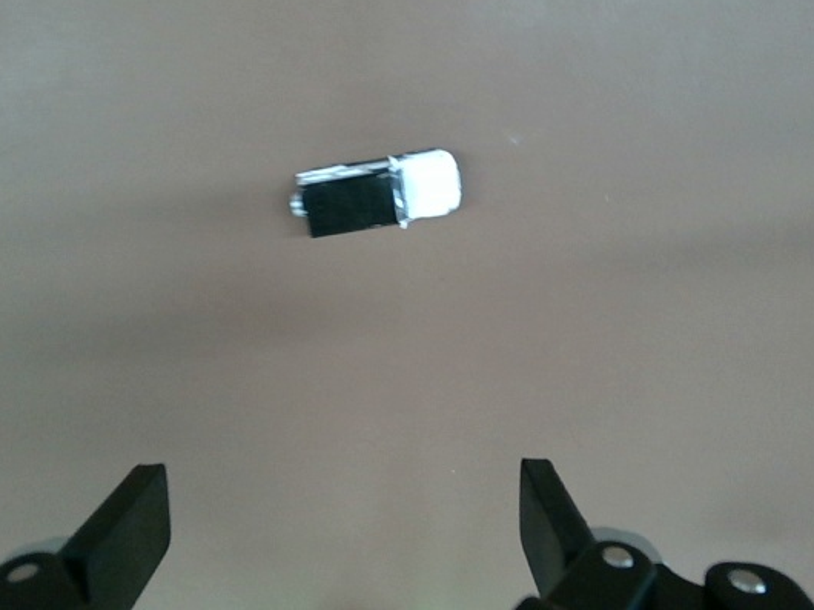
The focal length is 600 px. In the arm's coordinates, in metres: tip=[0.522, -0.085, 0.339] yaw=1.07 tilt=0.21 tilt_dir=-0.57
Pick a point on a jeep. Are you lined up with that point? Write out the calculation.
Jeep: pixel (377, 194)
Where the gripper would land: (377, 206)
Gap right in the image: about 0.000 m
Gap up in the image: about 0.010 m
Image right, in the arm's axes = (cos(yaw), sin(yaw)) = (cos(1.07), sin(1.07)) = (0.480, 0.877)
Image up, in the arm's axes = (-sin(yaw), cos(yaw)) = (-0.877, 0.480)
Move = gap right * image right + gap up * image up = 0.000 * (0.480, 0.877) + 0.010 * (-0.877, 0.480) = (-0.009, 0.005) m
Goal = tip + move = (0.522, -0.085) + (-0.009, 0.005) = (0.513, -0.080) m
Length of the move = sqrt((-0.009)^2 + 0.005^2) = 0.010 m
Lined up (within 0.02 m)? 0.010 < 0.02, so yes
